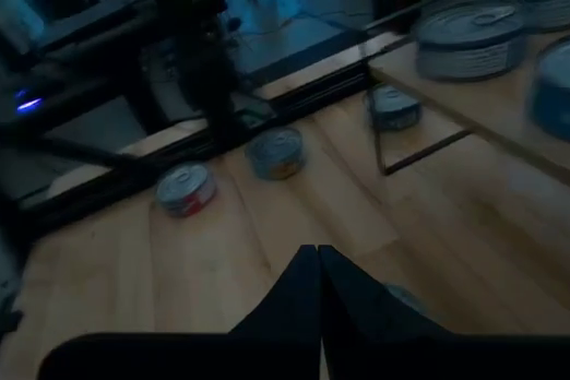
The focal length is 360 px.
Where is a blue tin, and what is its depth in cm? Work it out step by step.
Pixel: (275, 156)
Endpoints: (250, 161), (303, 148)
Size in pixels = sqrt((303 - 250)^2 + (161 - 148)^2) = 55 px
Real size ≈ 7.7 cm
Depth = focal length * real size / size in pixels = 360 * 7.7 / 55 = 50.4 cm
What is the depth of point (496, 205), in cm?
36.4
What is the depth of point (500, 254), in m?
0.324
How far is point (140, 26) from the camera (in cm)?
87.3
